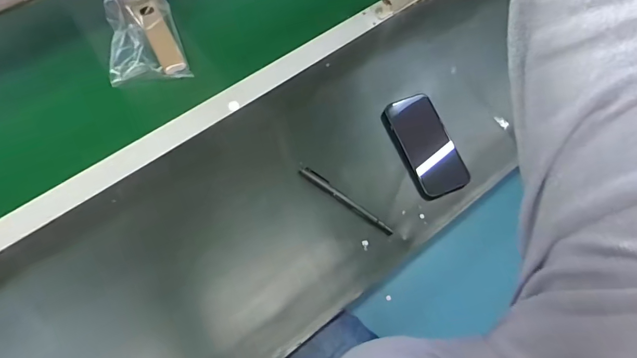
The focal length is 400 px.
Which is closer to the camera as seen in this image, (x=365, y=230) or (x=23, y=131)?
(x=365, y=230)

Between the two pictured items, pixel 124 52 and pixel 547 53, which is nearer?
pixel 547 53

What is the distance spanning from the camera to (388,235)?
53.2cm

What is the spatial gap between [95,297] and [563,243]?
0.59 metres

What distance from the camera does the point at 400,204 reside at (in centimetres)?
55.3

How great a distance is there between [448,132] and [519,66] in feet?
1.23

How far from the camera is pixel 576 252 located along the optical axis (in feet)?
0.62

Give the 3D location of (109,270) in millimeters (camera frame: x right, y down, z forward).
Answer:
(-300, 131, 576)

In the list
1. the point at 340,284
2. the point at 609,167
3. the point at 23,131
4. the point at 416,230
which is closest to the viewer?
the point at 609,167

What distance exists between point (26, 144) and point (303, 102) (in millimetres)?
423

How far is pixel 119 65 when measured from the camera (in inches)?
22.44

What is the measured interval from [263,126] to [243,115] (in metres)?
0.03

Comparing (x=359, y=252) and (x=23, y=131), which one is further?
(x=23, y=131)

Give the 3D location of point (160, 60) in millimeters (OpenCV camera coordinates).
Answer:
(-230, -173, 585)

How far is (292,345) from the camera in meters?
0.47

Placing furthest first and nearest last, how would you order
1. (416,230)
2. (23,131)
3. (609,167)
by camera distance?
(23,131) > (416,230) > (609,167)

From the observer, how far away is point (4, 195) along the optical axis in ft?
1.90

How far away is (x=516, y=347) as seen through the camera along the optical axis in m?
0.22

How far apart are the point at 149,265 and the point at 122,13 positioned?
0.36 m

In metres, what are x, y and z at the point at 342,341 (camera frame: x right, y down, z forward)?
(0.036, 0.240, 0.594)

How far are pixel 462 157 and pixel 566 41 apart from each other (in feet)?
1.33

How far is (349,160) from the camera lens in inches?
22.63

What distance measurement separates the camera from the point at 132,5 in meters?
0.56
